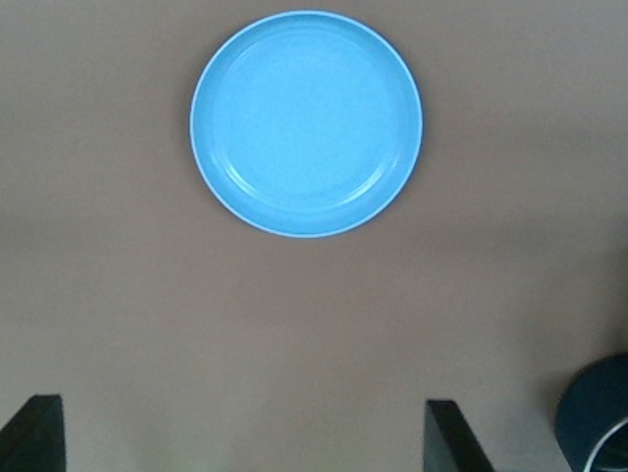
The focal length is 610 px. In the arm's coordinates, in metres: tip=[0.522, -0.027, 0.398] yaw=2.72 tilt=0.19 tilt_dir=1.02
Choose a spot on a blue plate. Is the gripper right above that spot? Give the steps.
Blue plate: pixel (306, 108)
Going straight down, the gripper lands at: (284, 124)
Error right in the image ~ 0.019 m
Error up in the image ~ 0.014 m
Image right, in the arm's axes = (cos(yaw), sin(yaw)) = (cos(2.72), sin(2.72)) = (-0.912, 0.409)
Image up, in the arm's axes = (-sin(yaw), cos(yaw)) = (-0.409, -0.912)
Move = error right * image right + error up * image up = 0.019 * (-0.912, 0.409) + 0.014 * (-0.409, -0.912) = (-0.023, -0.005) m
Goal = tip + move = (0.522, -0.027) + (-0.023, -0.005) = (0.499, -0.032) m
Length of the move = sqrt((-0.023)**2 + (-0.005)**2) = 0.024 m
Lined up (within 0.02 m)? 0.024 >= 0.02, so no
